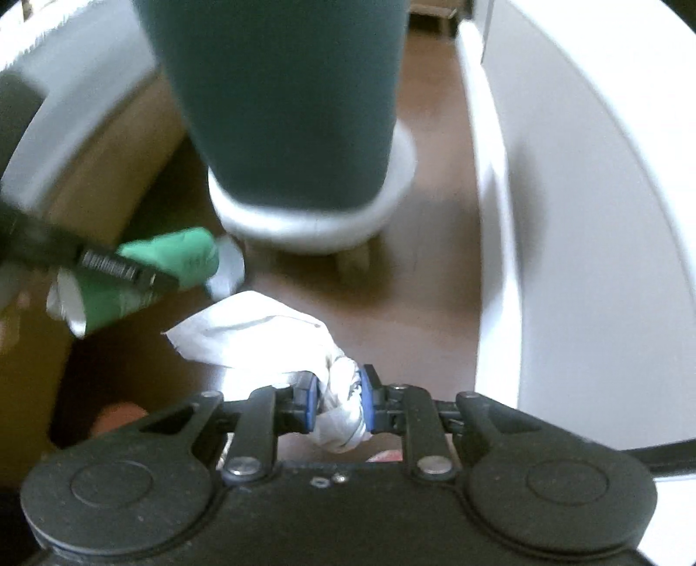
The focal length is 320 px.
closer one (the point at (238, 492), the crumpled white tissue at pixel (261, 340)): point at (238, 492)
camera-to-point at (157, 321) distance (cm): 49
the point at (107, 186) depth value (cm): 31
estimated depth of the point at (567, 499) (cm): 4
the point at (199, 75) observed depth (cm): 19
